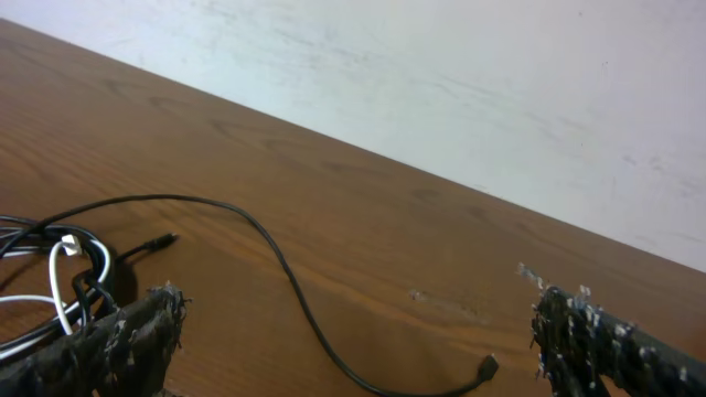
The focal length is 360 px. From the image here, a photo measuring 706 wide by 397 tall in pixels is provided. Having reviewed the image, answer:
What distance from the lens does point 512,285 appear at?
0.408 meters

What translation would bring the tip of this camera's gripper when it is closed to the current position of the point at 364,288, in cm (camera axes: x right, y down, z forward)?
(1.4, 5.3, 24.9)

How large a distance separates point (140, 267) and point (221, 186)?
5.71 inches

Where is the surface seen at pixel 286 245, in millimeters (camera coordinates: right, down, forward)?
(-65, 50, 367)

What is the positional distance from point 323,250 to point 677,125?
527 millimetres

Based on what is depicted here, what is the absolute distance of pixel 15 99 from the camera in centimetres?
46.5

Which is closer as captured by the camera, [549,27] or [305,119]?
[549,27]

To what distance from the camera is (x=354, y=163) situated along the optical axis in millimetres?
565

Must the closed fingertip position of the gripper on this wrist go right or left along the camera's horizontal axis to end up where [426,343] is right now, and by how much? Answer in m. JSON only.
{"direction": "right", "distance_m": 0.066}

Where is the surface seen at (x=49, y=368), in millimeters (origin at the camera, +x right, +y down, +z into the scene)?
(-52, 30, 61)

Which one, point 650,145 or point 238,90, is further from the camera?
point 238,90

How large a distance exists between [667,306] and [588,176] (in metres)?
0.203

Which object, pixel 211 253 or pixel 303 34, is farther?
pixel 303 34

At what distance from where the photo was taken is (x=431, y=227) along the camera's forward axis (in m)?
0.467

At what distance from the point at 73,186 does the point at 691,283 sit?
810mm

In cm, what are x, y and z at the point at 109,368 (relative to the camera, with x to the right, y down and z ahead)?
(-4.9, 3.5, 7.2)

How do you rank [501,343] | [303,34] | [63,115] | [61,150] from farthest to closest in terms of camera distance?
[303,34]
[63,115]
[61,150]
[501,343]

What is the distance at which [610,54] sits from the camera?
1.576 feet

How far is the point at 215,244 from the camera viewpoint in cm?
34.1

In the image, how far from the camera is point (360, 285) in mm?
347

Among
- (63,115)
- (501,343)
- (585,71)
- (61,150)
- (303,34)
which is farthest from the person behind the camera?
(303,34)

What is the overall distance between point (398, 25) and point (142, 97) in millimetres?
417

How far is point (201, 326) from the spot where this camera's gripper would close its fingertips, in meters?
0.214

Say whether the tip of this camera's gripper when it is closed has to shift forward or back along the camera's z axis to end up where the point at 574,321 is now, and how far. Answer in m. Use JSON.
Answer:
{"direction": "back", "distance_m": 0.017}

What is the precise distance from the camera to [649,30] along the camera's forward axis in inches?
18.08

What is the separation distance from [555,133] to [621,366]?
0.561 meters

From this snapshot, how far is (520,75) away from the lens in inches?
20.42
